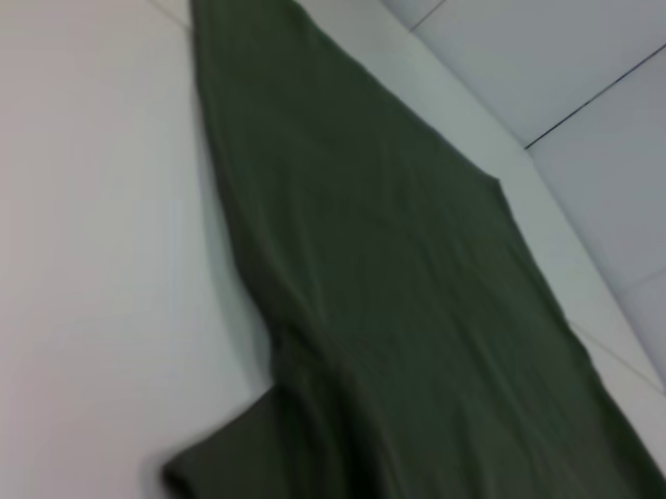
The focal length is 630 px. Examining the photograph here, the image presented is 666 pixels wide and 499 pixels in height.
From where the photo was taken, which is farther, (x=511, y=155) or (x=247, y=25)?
(x=511, y=155)

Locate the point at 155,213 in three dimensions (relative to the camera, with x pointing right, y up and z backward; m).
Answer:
(-0.074, 0.018, -0.278)

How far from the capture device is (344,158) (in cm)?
48.2

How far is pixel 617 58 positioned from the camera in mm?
1192

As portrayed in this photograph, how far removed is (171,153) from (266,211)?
6.1 cm

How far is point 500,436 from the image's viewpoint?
403 millimetres

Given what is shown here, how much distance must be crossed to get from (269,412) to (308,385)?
0.029 meters

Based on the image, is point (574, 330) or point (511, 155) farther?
point (511, 155)

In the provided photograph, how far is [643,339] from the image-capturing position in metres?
1.021

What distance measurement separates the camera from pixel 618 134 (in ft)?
3.917

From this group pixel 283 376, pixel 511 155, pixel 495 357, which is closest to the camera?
pixel 283 376

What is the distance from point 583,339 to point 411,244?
35.7 centimetres

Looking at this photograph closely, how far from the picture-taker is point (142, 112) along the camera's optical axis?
0.316 metres

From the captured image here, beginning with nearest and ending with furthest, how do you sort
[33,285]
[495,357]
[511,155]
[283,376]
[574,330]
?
1. [33,285]
2. [283,376]
3. [495,357]
4. [574,330]
5. [511,155]

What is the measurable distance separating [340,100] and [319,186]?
163mm

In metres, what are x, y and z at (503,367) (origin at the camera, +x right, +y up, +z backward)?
(0.133, -0.086, -0.479)

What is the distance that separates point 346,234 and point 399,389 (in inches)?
4.47

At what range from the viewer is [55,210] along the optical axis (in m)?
0.234

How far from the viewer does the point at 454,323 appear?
459 mm

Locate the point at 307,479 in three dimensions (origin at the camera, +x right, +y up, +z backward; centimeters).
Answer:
(-0.7, -8.9, -25.0)

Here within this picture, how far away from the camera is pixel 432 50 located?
1107mm

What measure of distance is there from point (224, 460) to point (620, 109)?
1199mm
